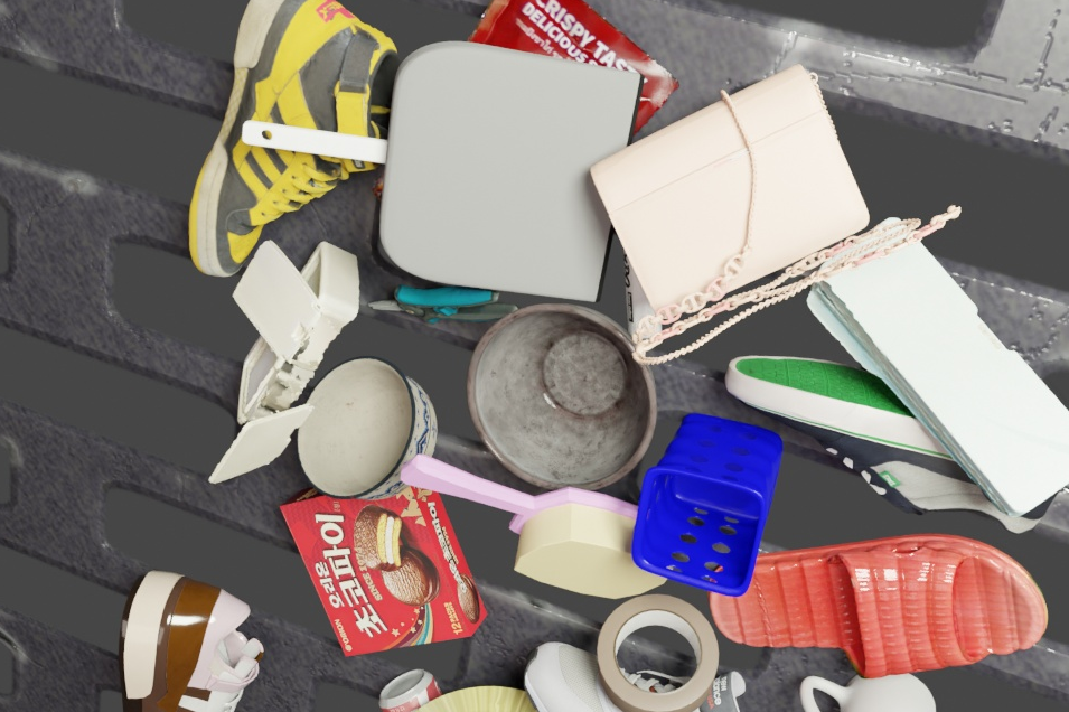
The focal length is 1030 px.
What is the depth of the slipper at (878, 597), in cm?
76.5
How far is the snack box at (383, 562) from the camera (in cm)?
90.1
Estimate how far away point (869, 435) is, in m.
0.67
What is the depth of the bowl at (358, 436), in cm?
82.9
